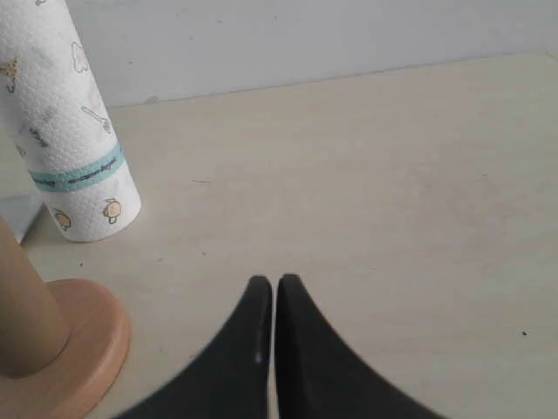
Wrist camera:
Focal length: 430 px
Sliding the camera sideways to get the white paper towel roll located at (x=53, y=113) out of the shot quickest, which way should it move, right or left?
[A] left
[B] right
[B] right
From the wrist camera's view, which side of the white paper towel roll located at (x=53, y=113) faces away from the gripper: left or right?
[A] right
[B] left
[B] left
